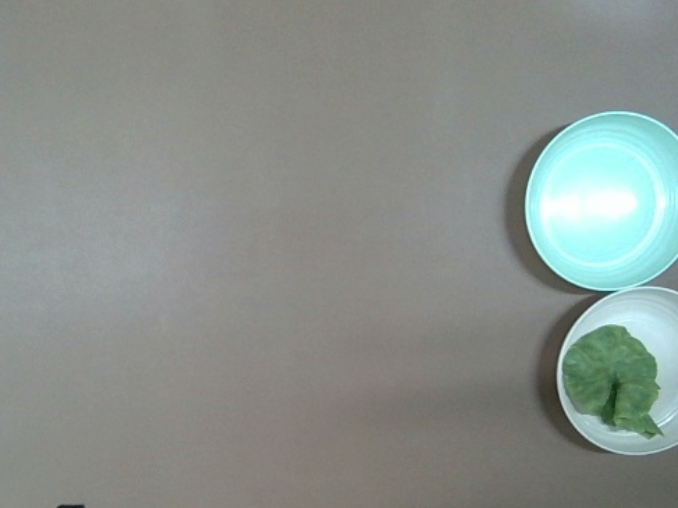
> Ignore everything else; how wide is the green lettuce leaf?
1: 0.201 m
2: 0.104 m
2: 0.104 m
> Say the depth of the green lettuce leaf.
1: 0.109 m
2: 0.634 m
3: 0.352 m
4: 0.196 m
2: 0.634 m
> How much is the distance from the green lettuce leaf near (611, 386) to the mint-green plate near (614, 181)?
1: 0.125 m
2: 0.066 m
3: 0.035 m
4: 0.239 m
4: 0.239 m
> Give the depth of the mint-green plate near (614, 181) relative to the camera.
1: 0.619 m
2: 1.073 m
1: 0.619 m
